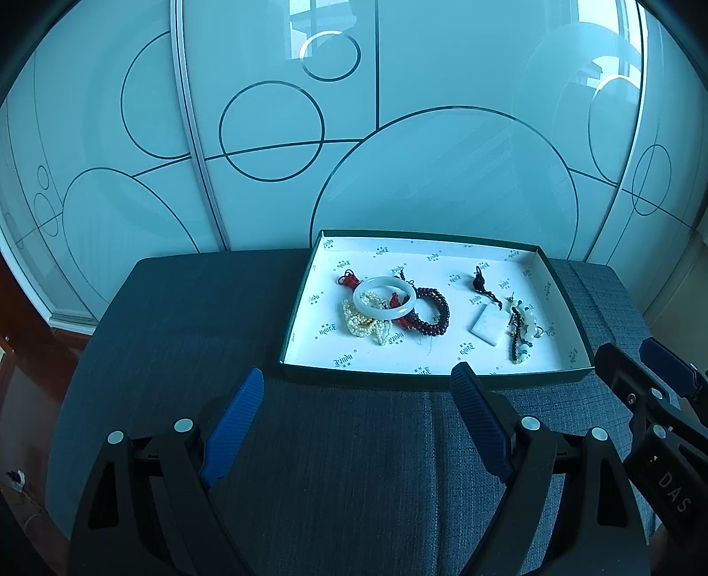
Prompt: what is distance of the spot at pixel (253, 198) to the camera
Report lengths in millimeters. Just the number.
Response: 371

Prompt: is the spot at pixel (263, 189) closer than 500 mm to the camera
Reply YES or NO.
Response: YES

Prompt: How far from the camera would you say the spot at pixel (244, 171) is? Report lengths in millimeters. Just the number.
Response: 336

Prompt: The spot at pixel (298, 254) is how far from the spot at pixel (278, 253)? Report lengths in millimeters. Just the number.
Response: 31

